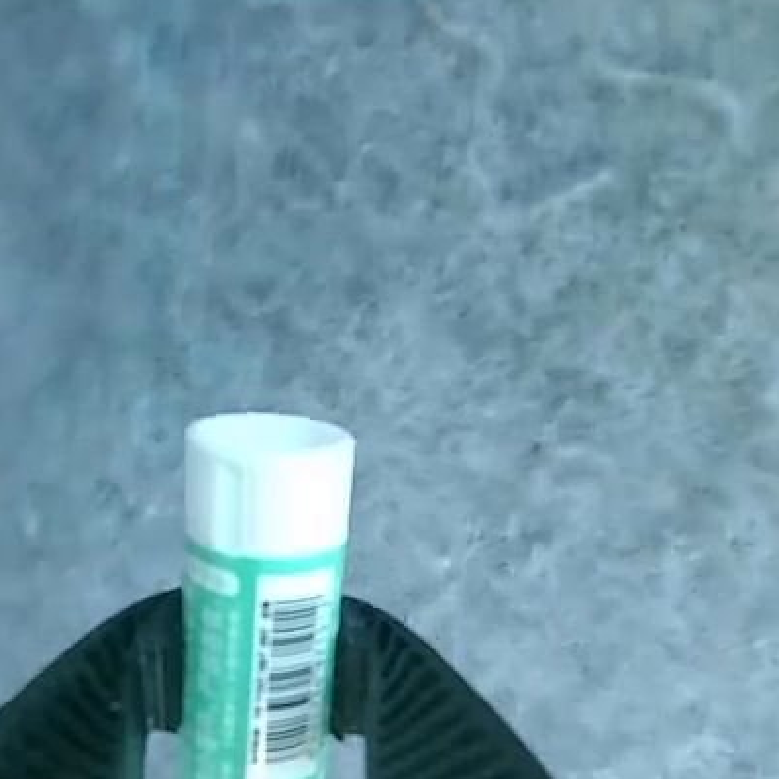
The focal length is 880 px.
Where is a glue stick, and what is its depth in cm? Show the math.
Position in the image: (267, 475)
Edge pixels: (187, 666), (331, 670)
Apparent size = sqrt((331 - 187)^2 + (670 - 666)^2) = 144 px
Real size ≈ 1.9 cm
Distance from the camera = focal length * real size / apparent size = 880 * 1.9 / 144 = 11.6 cm
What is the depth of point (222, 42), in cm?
16.5
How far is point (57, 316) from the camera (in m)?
0.176
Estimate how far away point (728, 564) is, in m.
0.187
